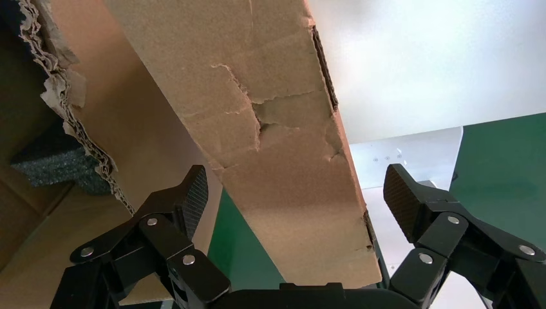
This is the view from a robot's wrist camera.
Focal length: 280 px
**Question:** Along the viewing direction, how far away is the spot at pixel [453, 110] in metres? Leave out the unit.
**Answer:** 0.367

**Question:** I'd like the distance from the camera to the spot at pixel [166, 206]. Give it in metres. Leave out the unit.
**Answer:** 0.118

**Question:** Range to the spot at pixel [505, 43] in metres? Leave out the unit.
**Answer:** 0.319

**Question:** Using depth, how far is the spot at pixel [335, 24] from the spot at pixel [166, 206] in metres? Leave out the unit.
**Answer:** 0.278

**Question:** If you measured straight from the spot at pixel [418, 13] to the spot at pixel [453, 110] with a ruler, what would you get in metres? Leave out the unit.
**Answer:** 0.140

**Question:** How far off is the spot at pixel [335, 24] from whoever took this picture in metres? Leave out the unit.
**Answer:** 0.308

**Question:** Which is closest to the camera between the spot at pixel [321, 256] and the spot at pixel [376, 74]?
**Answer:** spot at pixel [321, 256]

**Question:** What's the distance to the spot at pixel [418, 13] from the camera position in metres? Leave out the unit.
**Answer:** 0.302

